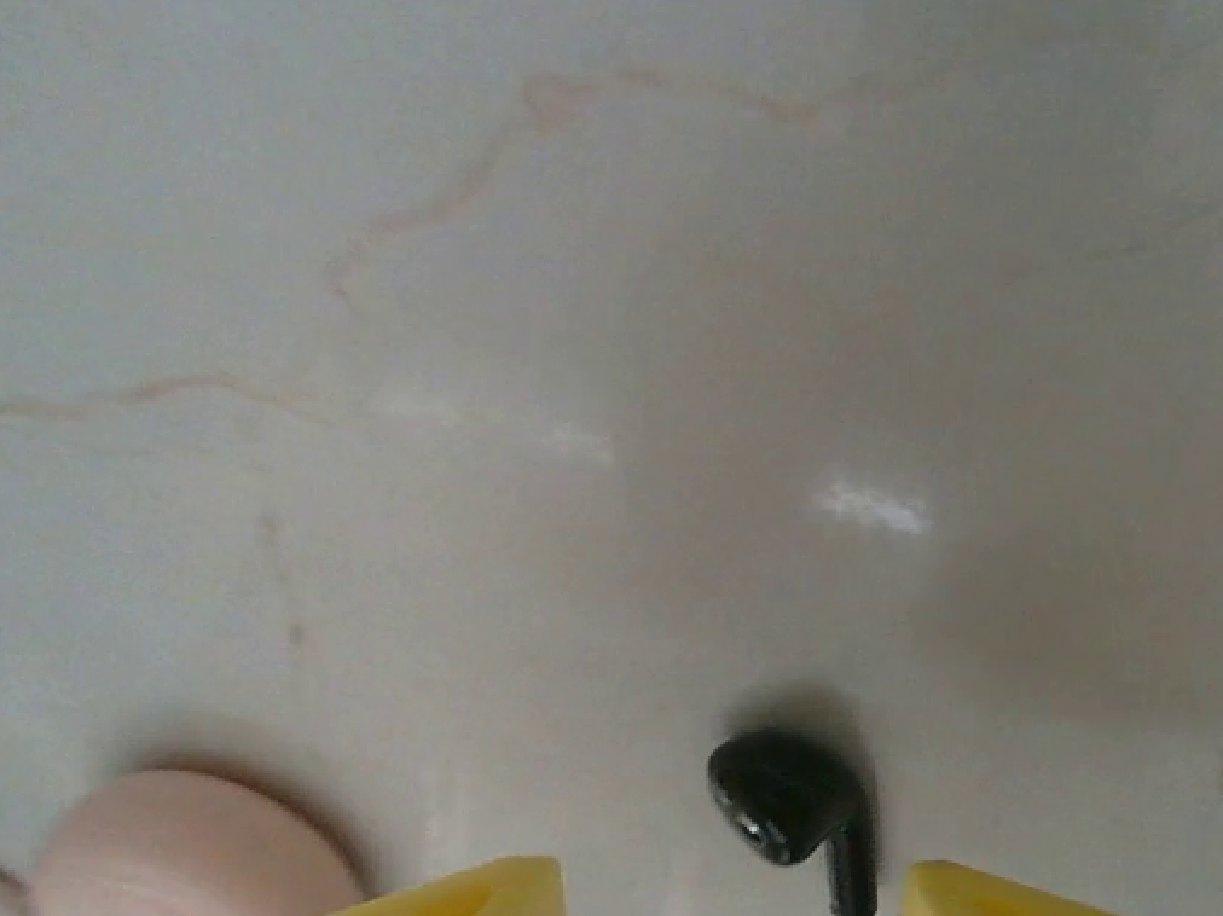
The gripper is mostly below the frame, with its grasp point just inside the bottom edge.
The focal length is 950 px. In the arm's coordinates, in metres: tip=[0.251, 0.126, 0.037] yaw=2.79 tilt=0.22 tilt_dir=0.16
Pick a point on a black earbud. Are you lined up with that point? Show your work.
Black earbud: at (791, 810)
Spot straight below the gripper: (762, 767)
Offset right in the picture: about 0.005 m
Offset up in the picture: about -0.004 m
Picture right, in the arm's axes = (cos(yaw), sin(yaw)) = (cos(2.79), sin(2.79)) = (-0.939, 0.344)
Picture up, in the arm's axes = (-sin(yaw), cos(yaw)) = (-0.344, -0.939)
Move = offset right * picture right + offset up * picture up = 0.005 * (-0.939, 0.344) + (-0.004) * (-0.344, -0.939) = (-0.003, 0.005) m
Goal = tip + move = (0.251, 0.126) + (-0.003, 0.005) = (0.248, 0.131) m
Distance to move = sqrt((-0.003)^2 + 0.005^2) = 0.006 m
Lined up (within 0.02 m)? 0.006 < 0.02, so yes
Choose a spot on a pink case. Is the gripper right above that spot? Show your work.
Pink case: at (180, 866)
Spot straight below the gripper: (762, 767)
Offset right in the picture: about -0.079 m
Offset up in the picture: about -0.026 m
Picture right, in the arm's axes = (cos(yaw), sin(yaw)) = (cos(2.79), sin(2.79)) = (-0.939, 0.344)
Picture up, in the arm's axes = (-sin(yaw), cos(yaw)) = (-0.344, -0.939)
Move = offset right * picture right + offset up * picture up = -0.079 * (-0.939, 0.344) + (-0.026) * (-0.344, -0.939) = (0.083, -0.003) m
Goal = tip + move = (0.251, 0.126) + (0.083, -0.003) = (0.334, 0.123) m
Distance to move = sqrt(0.083^2 + (-0.003)^2) = 0.083 m
Lined up (within 0.02 m)? 0.083 >= 0.02, so no
